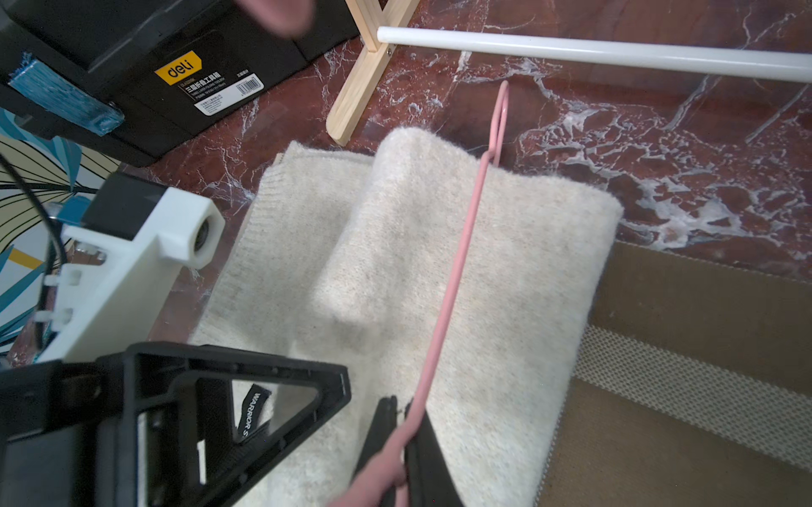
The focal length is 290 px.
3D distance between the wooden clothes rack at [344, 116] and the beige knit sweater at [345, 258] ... 191mm
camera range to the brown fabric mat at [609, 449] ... 163mm
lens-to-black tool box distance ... 305mm
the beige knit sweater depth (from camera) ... 156mm
